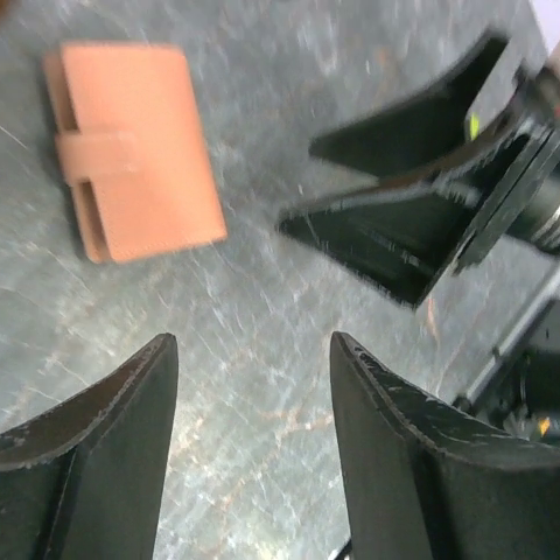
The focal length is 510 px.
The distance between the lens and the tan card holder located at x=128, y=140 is 24.9 cm.
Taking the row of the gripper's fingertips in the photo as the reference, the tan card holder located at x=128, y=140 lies above it.
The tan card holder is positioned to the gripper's left.
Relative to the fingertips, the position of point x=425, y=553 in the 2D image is lower.
